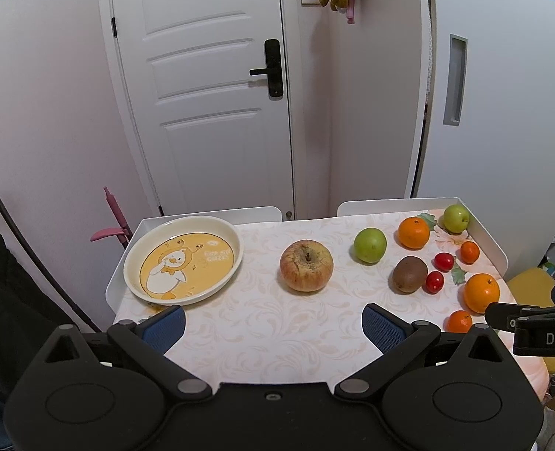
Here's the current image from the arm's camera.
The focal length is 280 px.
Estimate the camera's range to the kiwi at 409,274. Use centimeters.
35.3
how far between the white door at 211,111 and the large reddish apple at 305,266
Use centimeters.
108.4
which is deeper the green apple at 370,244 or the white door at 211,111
white door
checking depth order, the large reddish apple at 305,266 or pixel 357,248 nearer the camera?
large reddish apple at 305,266
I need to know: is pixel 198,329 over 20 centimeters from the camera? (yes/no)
yes
